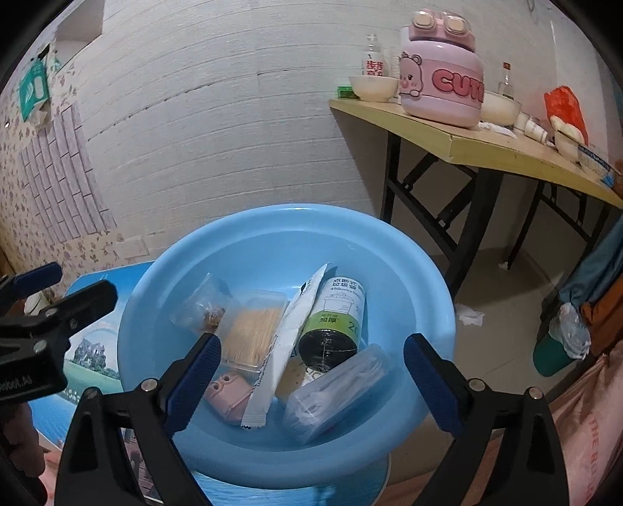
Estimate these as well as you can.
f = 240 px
### What's the depth to the pink bear-faced cooker located at (441, 85)?
0.165 m.

### please estimate depth for the little pink toy located at (229, 391)
0.167 m.

### is the blue basin located at (286, 234) closer than 0.5 m to the camera
Yes.

### Camera distance of the white spoon packet located at (284, 350)?
0.164 m.

### Check whether the distance from the camera to the spot at pixel (415, 410) is below 0.04 m.
No.

### Tell me the distance between the camera and the folding table located at (487, 144).
0.144 m.

### Tell me by how much the spot at pixel (184, 141) is farther from the camera than the spot at pixel (451, 110).
0.422 m.

